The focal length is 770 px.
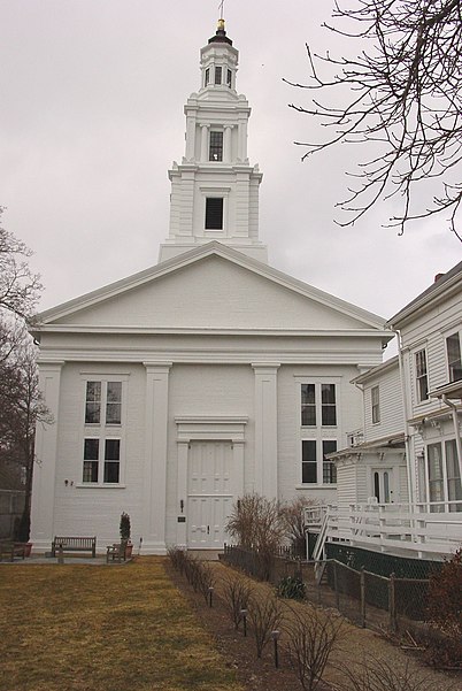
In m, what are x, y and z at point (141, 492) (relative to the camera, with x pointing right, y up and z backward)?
(-3.76, -6.21, -32.47)

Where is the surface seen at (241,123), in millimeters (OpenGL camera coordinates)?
(608, 12361, -42844)

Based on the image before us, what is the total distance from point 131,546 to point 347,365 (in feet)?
39.9

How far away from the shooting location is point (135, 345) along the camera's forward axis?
3388cm

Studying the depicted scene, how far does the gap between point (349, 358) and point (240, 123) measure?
1625 centimetres

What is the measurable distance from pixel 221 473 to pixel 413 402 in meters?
12.6

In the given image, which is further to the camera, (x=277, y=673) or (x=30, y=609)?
(x=30, y=609)

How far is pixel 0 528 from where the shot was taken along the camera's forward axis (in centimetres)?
3581

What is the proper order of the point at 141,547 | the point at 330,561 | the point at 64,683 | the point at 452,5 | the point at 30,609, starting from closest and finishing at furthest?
the point at 452,5
the point at 64,683
the point at 30,609
the point at 330,561
the point at 141,547

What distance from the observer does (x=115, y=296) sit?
34.2 m

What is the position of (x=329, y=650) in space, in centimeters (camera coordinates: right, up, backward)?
(108, -333, -841)

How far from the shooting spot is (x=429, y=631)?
11336 millimetres

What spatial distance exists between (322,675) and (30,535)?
81.0 feet

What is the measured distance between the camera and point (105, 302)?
34281 mm

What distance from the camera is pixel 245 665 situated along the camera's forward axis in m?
9.81

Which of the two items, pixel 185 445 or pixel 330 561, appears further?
pixel 185 445

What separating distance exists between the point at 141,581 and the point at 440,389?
9.37 meters

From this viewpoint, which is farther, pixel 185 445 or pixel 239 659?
pixel 185 445

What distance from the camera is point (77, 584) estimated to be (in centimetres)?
1953

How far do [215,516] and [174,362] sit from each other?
6840 mm

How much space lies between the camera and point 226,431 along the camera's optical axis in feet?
109

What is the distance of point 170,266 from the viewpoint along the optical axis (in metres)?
34.6

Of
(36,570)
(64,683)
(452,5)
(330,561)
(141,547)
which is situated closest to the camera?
(452,5)
